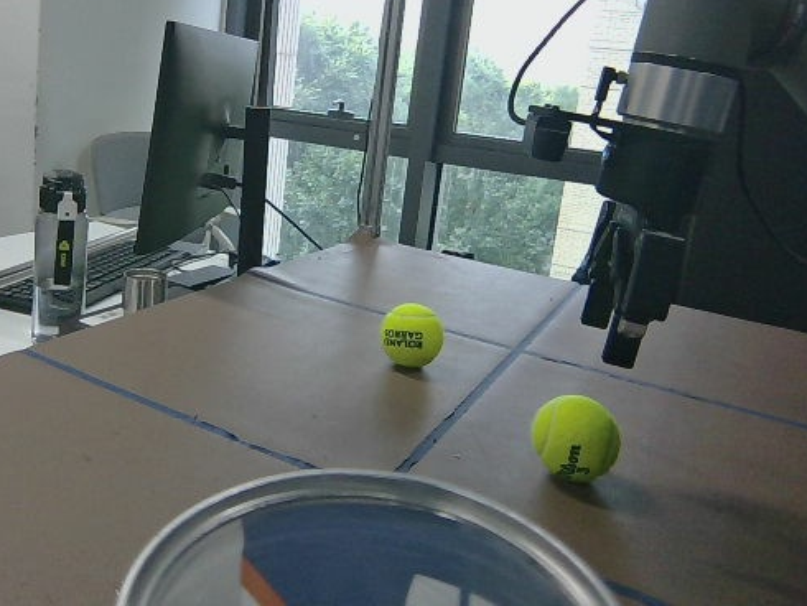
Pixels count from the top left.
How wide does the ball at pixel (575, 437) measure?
Approximately 6.5 cm.
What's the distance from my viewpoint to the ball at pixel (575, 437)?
Approximately 59.6 cm.
